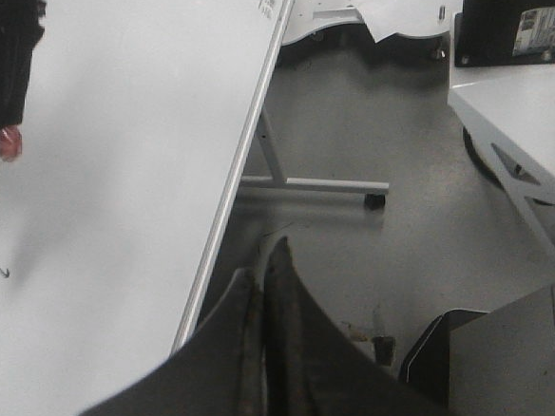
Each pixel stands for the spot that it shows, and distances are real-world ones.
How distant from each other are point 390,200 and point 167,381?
1305 millimetres

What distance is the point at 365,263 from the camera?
49.03 inches

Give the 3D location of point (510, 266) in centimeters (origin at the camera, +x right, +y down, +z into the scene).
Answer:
(56.8, 14.2, 116.2)

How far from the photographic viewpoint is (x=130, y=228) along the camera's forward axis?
436 mm

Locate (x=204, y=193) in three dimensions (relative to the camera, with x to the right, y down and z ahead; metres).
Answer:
(-0.079, -0.016, 0.504)

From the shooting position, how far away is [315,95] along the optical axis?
1611 millimetres

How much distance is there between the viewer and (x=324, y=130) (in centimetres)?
151.9

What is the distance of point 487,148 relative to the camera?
47.6 cm

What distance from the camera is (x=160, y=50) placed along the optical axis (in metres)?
0.489

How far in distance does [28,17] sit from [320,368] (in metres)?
0.270

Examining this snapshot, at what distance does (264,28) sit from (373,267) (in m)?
0.783

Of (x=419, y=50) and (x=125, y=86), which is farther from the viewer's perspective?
(x=419, y=50)

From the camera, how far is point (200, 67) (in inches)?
20.68

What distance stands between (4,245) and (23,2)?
0.193 meters

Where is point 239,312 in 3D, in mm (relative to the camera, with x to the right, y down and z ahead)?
(-8, 22, 97)

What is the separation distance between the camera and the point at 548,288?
56.5 cm

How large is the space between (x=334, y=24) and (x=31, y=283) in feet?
4.761

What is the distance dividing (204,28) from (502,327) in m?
0.561

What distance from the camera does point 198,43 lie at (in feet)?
1.729

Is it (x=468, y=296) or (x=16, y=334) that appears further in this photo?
(x=468, y=296)

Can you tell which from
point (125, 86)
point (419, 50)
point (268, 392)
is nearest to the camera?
point (268, 392)

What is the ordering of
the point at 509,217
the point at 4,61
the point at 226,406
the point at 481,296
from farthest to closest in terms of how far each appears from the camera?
1. the point at 509,217
2. the point at 481,296
3. the point at 4,61
4. the point at 226,406

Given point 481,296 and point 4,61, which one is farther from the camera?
point 481,296
